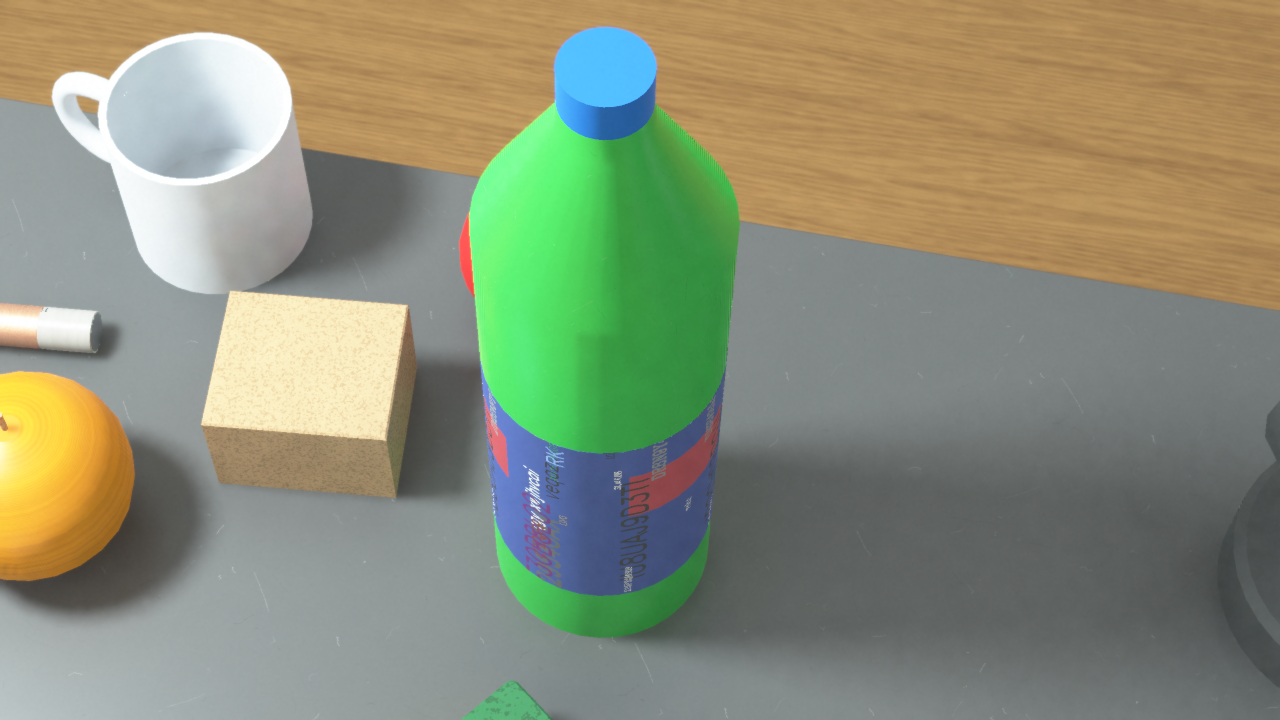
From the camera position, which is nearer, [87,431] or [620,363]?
[620,363]

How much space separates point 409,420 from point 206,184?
13.2 cm

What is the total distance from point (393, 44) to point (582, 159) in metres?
1.576

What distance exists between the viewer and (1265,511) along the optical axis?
885 mm

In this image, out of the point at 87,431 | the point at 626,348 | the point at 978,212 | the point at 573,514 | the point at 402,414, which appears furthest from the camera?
the point at 978,212

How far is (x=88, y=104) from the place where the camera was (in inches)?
84.78

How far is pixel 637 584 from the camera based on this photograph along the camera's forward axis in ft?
2.792

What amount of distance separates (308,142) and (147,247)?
1.191 m

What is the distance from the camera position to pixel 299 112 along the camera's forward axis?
215.3 cm

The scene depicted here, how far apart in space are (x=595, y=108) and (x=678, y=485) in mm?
199

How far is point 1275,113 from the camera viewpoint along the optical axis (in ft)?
7.130

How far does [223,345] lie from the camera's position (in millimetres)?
898

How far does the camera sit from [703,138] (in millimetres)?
2145

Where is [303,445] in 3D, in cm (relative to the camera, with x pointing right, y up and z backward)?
(-13.6, -3.5, -88.7)

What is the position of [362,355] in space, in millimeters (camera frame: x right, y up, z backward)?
(-113, 2, -897)

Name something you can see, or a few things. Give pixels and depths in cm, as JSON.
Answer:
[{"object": "mug", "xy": [198, 134], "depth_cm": 99.5}]

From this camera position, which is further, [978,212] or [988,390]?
[978,212]

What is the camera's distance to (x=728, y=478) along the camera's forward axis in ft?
3.045
